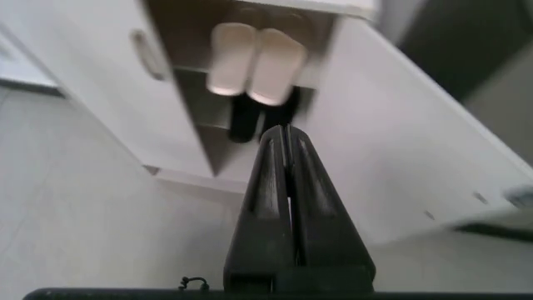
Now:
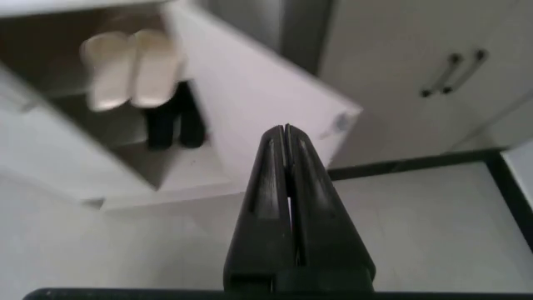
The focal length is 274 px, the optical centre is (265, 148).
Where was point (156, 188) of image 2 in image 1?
[215, 174]
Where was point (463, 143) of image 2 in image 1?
out of view
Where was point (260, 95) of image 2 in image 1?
[399, 128]
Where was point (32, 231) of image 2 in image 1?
[91, 178]
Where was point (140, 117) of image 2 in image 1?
[228, 104]
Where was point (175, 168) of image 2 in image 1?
[236, 160]
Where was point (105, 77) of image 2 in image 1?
[225, 64]
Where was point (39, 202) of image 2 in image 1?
[102, 154]
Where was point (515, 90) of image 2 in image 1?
out of view
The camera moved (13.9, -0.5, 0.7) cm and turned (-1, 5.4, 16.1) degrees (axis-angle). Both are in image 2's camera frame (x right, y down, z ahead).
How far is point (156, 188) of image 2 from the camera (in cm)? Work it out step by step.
In image 1: (215, 174)
Lens distortion: small
With the camera's turn undone = (215, 174) rotated by (1, -5.4, -16.1) degrees = (197, 186)
Disparity in x = 197 − 156 = 41 px
Pixels from centre = 197 − 265 = -68 px
Depth = (focal length × move right − pixels from centre × move ahead) / disparity = (274 × 13.9 − (-68) × 0.7) / 41 = (3808.6 − (-47.6)) / 41 = 3856.2 / 41 = 94.1 cm
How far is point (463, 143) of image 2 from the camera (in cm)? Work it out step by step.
In image 1: out of view, so can't triangulate
Depth by eye ≈ 92.7 cm
